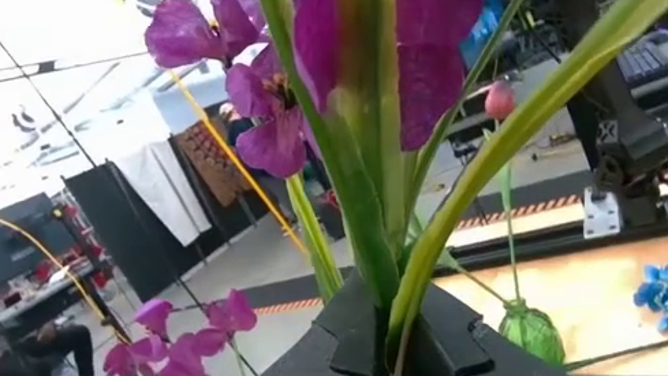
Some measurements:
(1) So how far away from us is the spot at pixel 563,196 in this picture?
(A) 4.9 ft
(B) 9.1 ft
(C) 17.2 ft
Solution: (B)
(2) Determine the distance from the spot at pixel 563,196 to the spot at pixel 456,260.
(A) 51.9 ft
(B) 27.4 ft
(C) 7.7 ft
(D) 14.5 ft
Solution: (C)
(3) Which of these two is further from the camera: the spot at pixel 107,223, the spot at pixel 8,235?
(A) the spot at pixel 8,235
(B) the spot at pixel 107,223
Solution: (B)
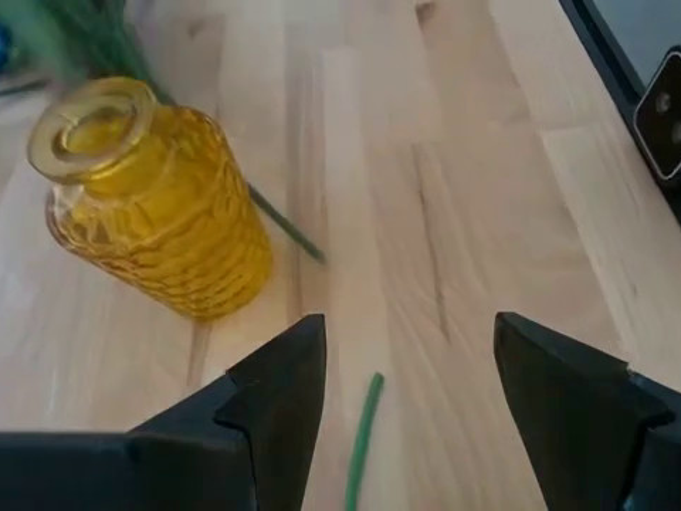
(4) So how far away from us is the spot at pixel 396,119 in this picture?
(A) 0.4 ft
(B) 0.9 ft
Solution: (B)
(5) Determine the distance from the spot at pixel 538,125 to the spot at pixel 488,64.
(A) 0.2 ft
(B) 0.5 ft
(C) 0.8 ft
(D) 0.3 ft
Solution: (A)
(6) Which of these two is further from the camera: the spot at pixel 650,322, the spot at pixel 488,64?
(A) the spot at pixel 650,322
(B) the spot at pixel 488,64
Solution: (B)
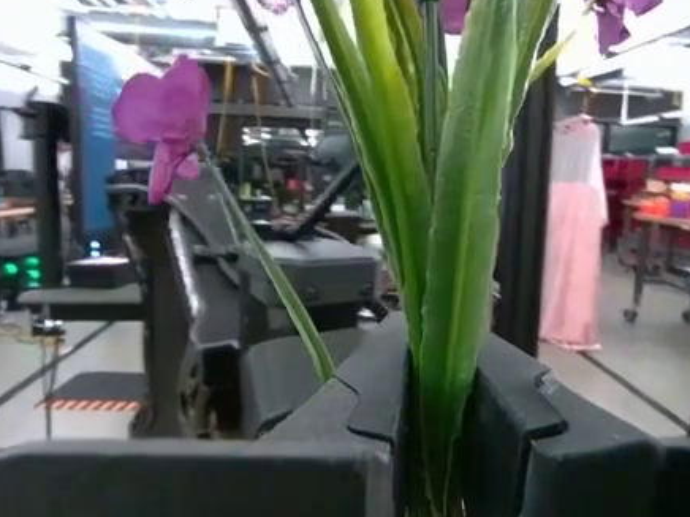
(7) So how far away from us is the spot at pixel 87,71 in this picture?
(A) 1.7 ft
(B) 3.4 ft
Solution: (B)
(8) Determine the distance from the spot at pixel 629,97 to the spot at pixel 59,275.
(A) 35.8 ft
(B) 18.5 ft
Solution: (B)
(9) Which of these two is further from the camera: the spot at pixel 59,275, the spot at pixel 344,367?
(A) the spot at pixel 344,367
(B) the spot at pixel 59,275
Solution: (B)
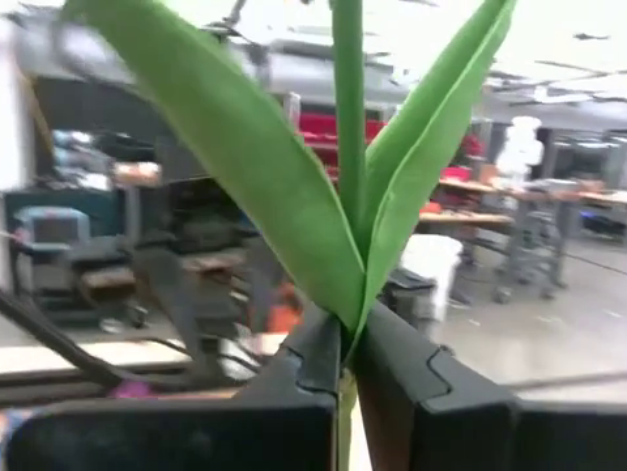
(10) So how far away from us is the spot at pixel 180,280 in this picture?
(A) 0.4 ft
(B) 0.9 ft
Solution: (B)
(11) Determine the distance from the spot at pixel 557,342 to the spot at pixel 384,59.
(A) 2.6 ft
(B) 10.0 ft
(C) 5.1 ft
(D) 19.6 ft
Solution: (B)
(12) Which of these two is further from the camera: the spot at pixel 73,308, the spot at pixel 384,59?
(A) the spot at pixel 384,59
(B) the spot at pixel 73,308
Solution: (A)
